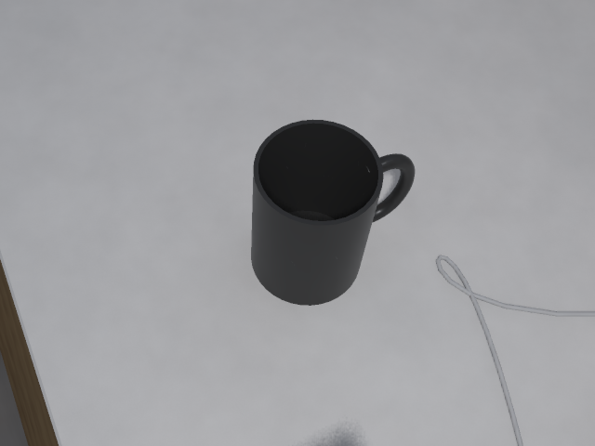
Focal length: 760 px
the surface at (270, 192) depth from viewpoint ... 0.523m
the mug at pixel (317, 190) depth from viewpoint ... 0.542m
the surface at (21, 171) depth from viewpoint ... 0.573m
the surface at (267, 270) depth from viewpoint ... 0.511m
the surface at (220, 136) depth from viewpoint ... 0.603m
